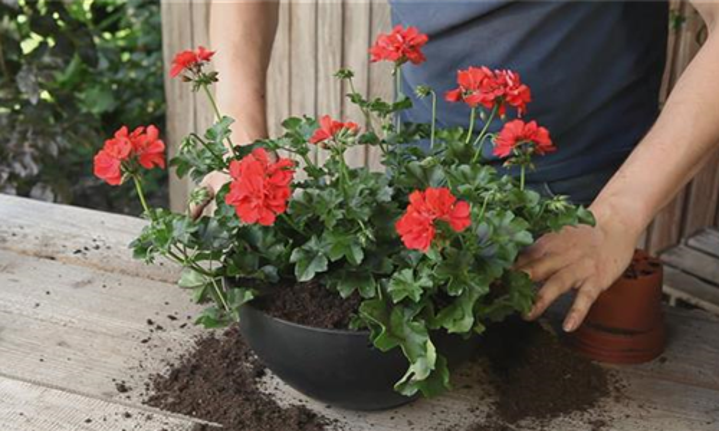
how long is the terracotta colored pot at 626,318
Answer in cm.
~12.1 cm.
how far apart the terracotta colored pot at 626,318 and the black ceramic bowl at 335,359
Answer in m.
~0.354 m.
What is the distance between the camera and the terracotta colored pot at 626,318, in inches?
~62.4 in.
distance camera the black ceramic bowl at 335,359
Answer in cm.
~140.4 cm.
